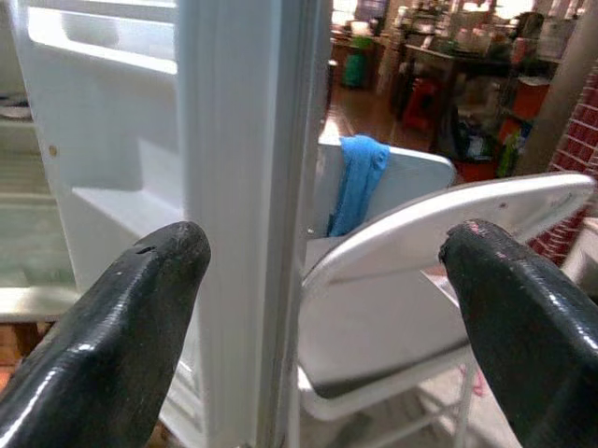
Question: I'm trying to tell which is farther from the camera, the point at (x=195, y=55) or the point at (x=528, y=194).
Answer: the point at (x=528, y=194)

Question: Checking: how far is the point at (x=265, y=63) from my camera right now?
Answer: 31.1cm

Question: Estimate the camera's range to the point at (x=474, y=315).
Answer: 8.5cm

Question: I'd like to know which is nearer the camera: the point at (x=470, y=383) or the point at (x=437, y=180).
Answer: the point at (x=470, y=383)

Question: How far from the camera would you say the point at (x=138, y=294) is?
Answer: 6.5cm

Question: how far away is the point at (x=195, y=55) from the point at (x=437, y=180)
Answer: 69.7cm

